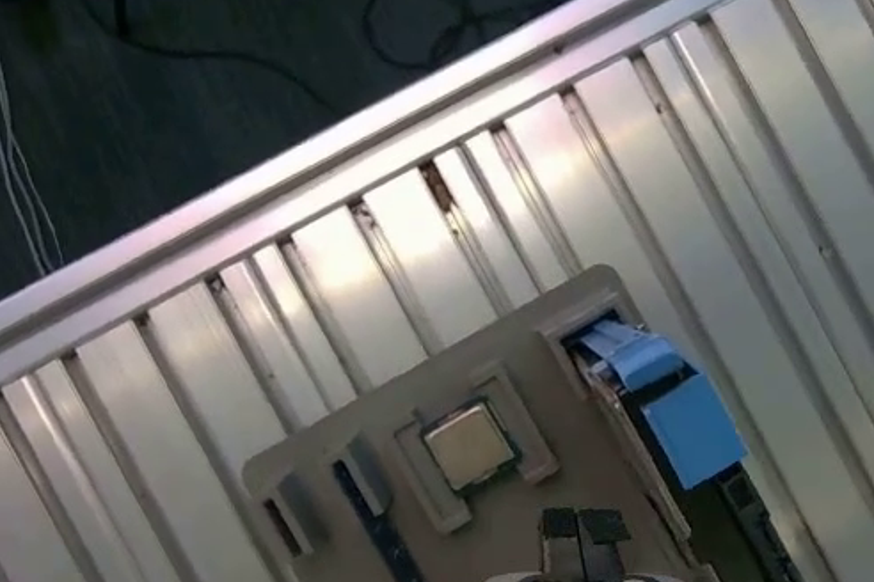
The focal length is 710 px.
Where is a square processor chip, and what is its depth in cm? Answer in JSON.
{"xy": [468, 444], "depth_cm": 32.7}
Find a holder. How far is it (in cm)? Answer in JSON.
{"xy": [521, 369], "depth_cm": 34.0}
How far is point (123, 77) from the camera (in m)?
1.16
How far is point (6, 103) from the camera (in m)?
1.16
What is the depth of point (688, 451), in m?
0.19
